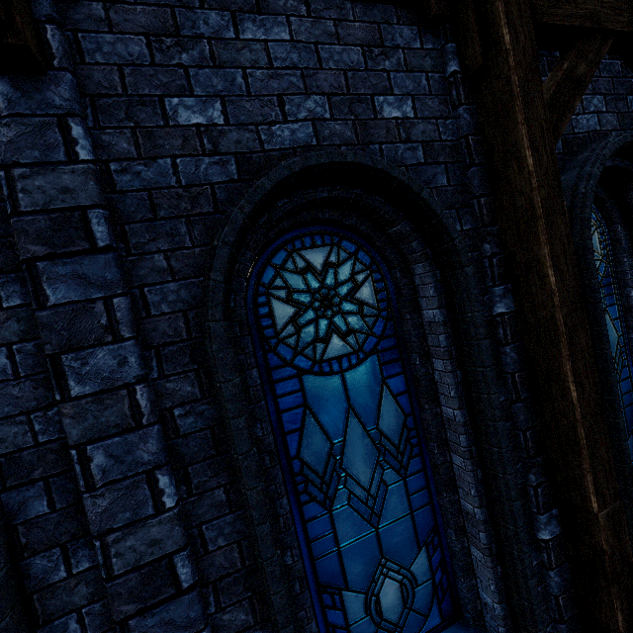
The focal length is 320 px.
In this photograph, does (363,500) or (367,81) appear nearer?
(367,81)

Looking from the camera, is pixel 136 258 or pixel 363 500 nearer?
pixel 136 258

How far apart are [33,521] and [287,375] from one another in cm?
160

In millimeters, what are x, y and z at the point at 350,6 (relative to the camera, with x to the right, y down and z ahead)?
(246, -2239, 2285)

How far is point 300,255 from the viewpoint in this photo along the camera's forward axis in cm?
253

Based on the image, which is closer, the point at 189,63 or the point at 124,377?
the point at 124,377

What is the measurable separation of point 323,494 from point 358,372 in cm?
100

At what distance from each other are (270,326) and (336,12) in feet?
7.55

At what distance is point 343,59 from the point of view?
2256 millimetres

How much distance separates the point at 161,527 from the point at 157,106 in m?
2.41

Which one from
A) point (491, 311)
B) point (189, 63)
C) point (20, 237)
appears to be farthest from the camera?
point (491, 311)

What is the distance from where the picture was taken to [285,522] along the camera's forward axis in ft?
6.46

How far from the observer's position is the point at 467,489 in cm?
250

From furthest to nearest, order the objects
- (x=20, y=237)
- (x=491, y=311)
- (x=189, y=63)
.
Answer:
(x=491, y=311), (x=189, y=63), (x=20, y=237)

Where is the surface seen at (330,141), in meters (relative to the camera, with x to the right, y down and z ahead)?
(0.10, -1.22, 2.21)

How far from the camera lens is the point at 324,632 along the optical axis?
2504 mm

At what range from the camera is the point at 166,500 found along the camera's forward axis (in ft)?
5.77

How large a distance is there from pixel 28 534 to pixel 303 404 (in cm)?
168

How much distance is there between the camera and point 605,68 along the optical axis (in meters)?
3.16

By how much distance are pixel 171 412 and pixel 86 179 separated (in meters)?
1.35

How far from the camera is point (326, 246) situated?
8.54ft

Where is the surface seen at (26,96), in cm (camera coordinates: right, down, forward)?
(-148, -112, 161)

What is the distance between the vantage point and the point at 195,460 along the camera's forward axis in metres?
1.87
